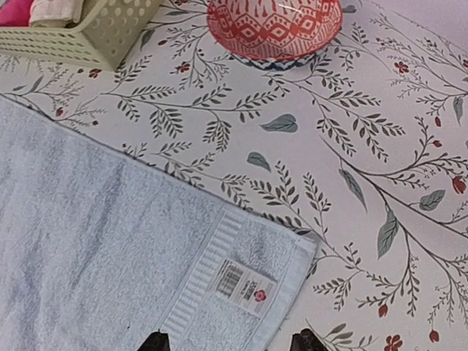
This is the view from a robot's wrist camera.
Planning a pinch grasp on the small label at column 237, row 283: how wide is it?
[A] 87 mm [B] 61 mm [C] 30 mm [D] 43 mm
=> [C]
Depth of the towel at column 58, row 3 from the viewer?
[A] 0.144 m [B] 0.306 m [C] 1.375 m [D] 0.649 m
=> [B]
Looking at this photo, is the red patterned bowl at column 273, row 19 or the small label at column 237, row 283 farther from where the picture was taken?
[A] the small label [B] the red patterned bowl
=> [B]
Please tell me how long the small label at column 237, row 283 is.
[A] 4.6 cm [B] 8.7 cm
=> [A]
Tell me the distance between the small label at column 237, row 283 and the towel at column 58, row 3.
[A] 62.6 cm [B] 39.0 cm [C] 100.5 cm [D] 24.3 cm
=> [B]
